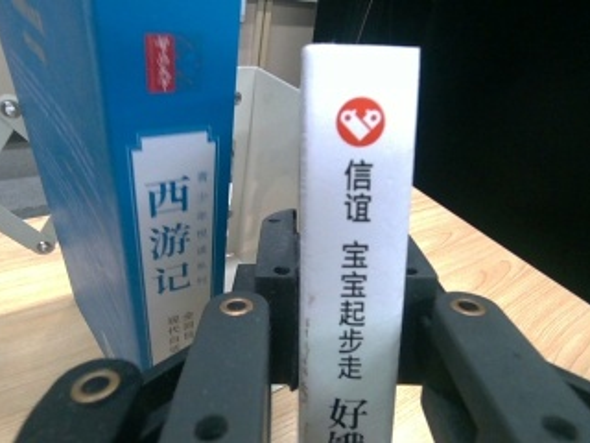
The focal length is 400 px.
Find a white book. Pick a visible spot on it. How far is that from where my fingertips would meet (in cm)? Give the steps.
Where the fingertips would meet: pixel (320, 247), depth ≈ 11.4 cm
White book: pixel (360, 78), depth ≈ 6.2 cm
Ahead = object depth − fingertip depth = 6.2 − 11.4 = -5.2 cm
Right of the fingertips ≈ 0.2 cm
Down from the fingertips ≈ -3.0 cm
Distance = √(ahead² + right² + down²) = √((-5.2)² + 0.2² + (-3.0)²) = 6.0 cm
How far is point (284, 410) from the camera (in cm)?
25.5
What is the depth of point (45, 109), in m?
0.144
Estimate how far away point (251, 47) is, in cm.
149.6
